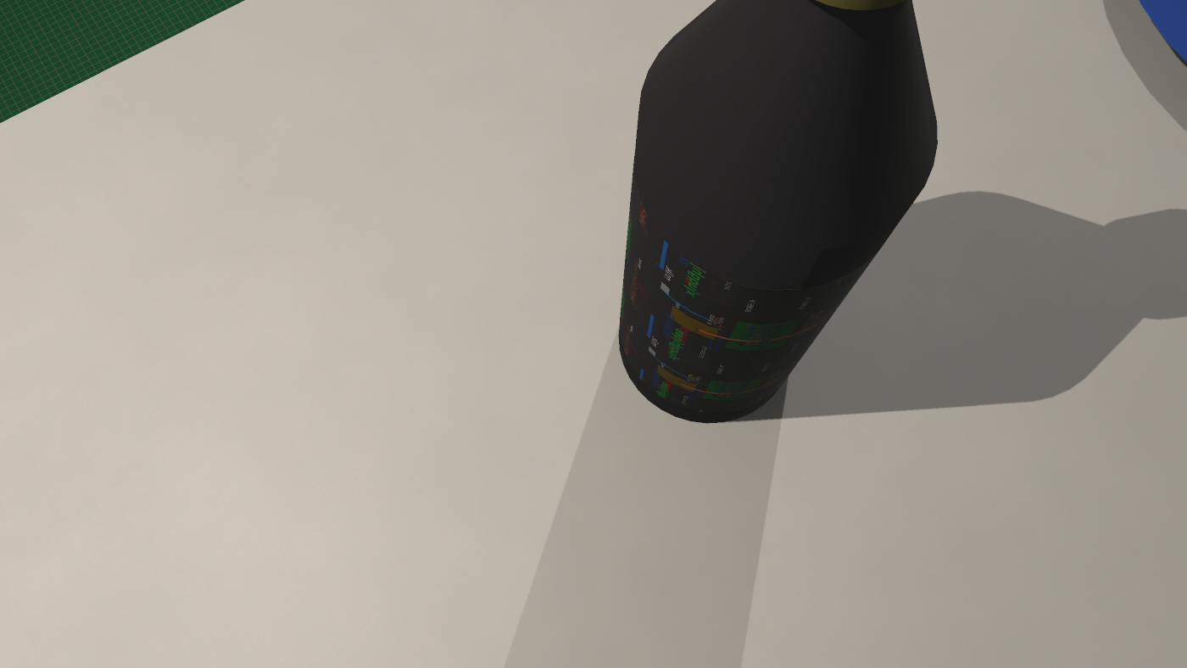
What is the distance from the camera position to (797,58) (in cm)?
15.3

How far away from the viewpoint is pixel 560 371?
1.064ft

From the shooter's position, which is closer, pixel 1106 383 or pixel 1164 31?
pixel 1106 383

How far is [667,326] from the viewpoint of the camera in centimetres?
24.5

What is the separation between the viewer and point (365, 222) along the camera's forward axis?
0.35 meters

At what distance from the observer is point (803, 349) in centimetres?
26.0

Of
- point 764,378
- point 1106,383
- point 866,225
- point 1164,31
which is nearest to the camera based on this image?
point 866,225

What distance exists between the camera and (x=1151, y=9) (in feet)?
1.21

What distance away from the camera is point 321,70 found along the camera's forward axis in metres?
0.38

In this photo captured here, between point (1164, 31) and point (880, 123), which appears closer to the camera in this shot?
point (880, 123)

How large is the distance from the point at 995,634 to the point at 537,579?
6.39 inches

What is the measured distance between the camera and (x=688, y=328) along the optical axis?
0.24 metres

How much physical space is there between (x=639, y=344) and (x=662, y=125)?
0.362 feet

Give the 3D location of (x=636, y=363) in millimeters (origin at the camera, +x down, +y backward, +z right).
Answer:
(11, -300, 15)

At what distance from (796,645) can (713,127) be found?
0.648ft

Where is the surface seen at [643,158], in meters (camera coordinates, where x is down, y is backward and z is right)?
(-0.041, -0.192, 0.012)

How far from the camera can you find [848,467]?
311mm

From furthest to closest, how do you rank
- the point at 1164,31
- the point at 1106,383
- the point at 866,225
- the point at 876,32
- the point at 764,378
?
the point at 1164,31 → the point at 1106,383 → the point at 764,378 → the point at 866,225 → the point at 876,32

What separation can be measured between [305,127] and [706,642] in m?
0.27

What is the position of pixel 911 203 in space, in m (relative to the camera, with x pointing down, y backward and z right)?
(-0.029, -0.183, 0.070)

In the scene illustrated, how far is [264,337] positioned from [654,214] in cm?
19.6

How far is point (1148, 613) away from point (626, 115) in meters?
0.28

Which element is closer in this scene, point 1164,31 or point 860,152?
point 860,152
